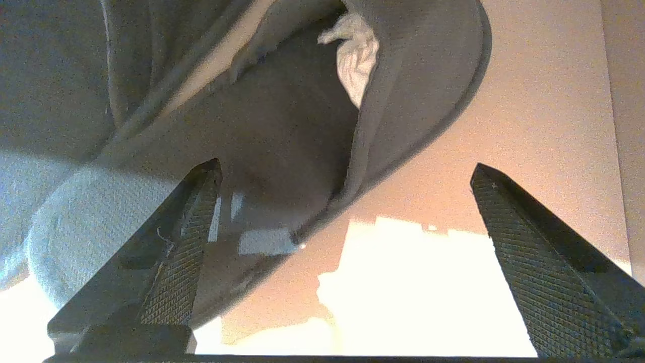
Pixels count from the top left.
The real-world distance between the spot at (x=10, y=140) and the spot at (x=2, y=244) is approximately 5 cm.
Seen from the camera, the spot at (x=561, y=204) lies at a depth of 25 cm.
The depth of the spot at (x=2, y=244) is 14 cm.
